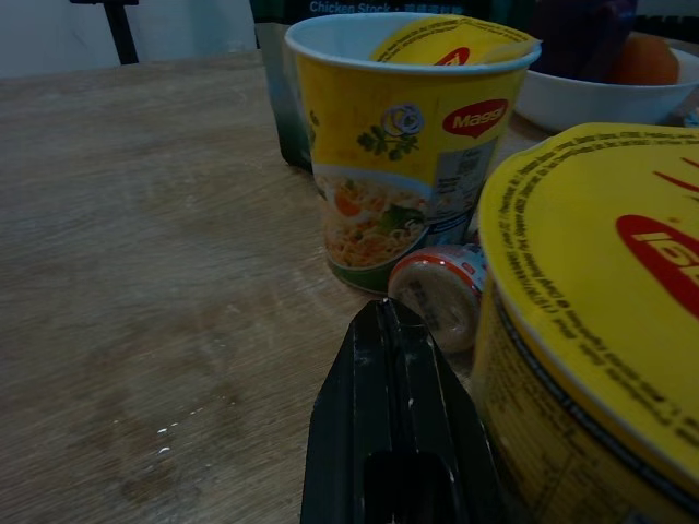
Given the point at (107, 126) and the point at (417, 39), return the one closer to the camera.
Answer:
the point at (417, 39)
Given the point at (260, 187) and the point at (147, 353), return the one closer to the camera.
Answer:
the point at (147, 353)
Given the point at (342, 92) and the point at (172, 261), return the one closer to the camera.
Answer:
the point at (342, 92)
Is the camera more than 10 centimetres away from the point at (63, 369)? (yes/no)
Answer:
yes
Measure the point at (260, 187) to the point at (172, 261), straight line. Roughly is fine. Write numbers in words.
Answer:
nine centimetres
